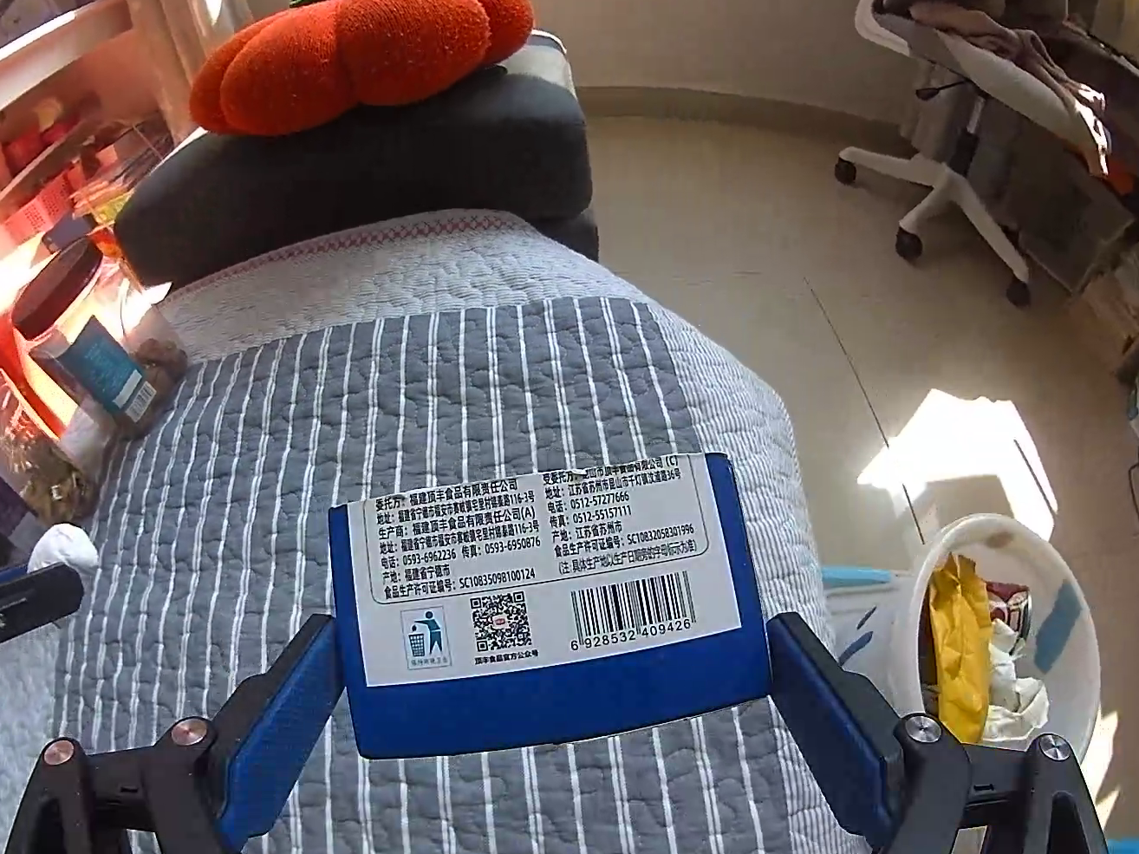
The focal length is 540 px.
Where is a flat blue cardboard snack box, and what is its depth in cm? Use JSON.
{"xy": [544, 598], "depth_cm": 10.1}
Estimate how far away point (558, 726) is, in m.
0.094
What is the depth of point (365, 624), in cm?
10.0
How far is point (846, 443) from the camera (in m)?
0.651
